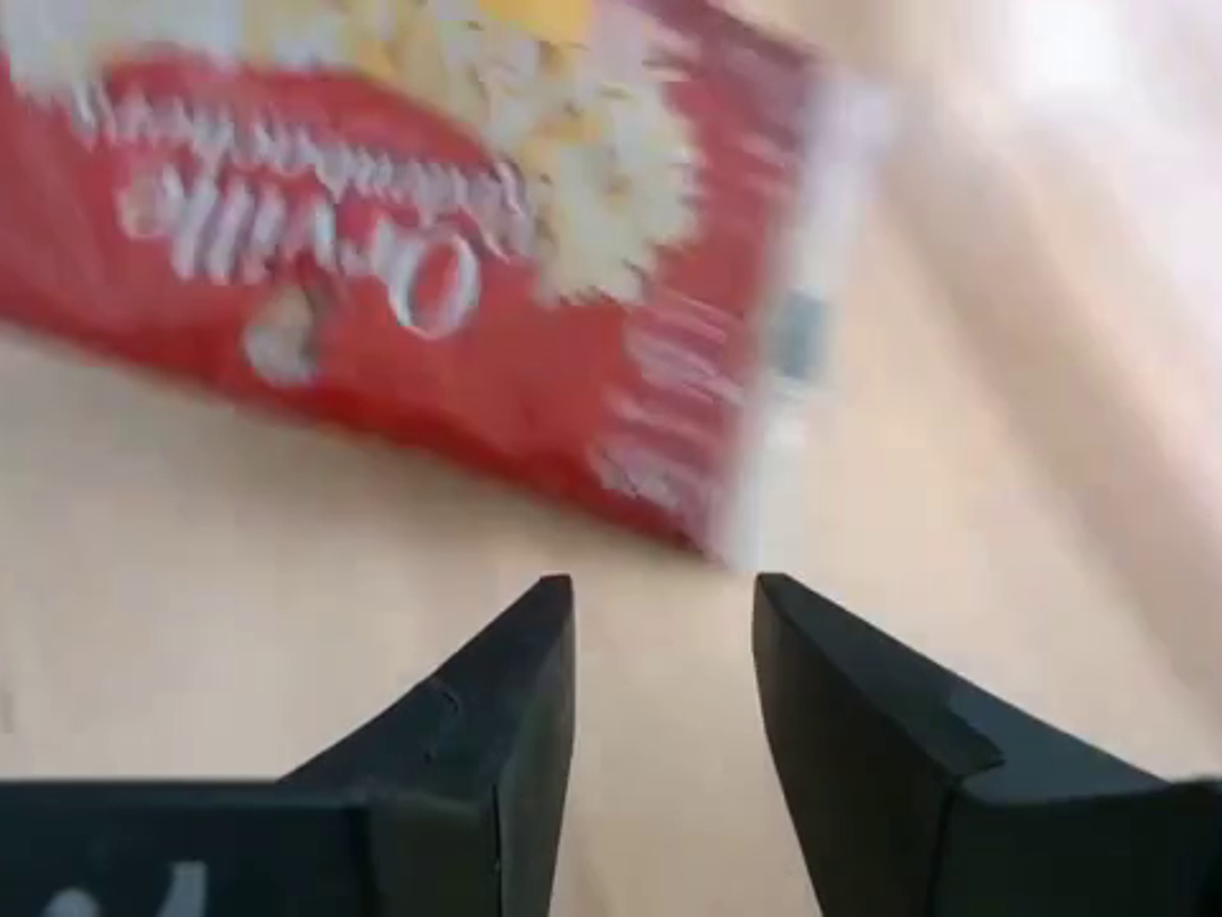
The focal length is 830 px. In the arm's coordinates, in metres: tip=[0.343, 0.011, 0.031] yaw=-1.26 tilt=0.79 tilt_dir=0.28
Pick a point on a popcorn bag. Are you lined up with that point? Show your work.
Popcorn bag: at (451, 220)
Spot straight below the gripper: (649, 664)
Error right in the picture ~ -0.034 m
Error up in the picture ~ 0.064 m
Picture right, in the arm's axes = (cos(yaw), sin(yaw)) = (cos(-1.26), sin(-1.26)) = (0.306, -0.952)
Picture up, in the arm's axes = (-sin(yaw), cos(yaw)) = (0.952, 0.306)
Move = error right * picture right + error up * picture up = -0.034 * (0.306, -0.952) + 0.064 * (0.952, 0.306) = (0.051, 0.052) m
New position = tip + move = (0.343, 0.011) + (0.051, 0.052) = (0.394, 0.063) m
Distance to move = sqrt(0.051**2 + 0.052**2) = 0.073 m
Lined up (within 0.02 m)? 0.073 >= 0.02, so no
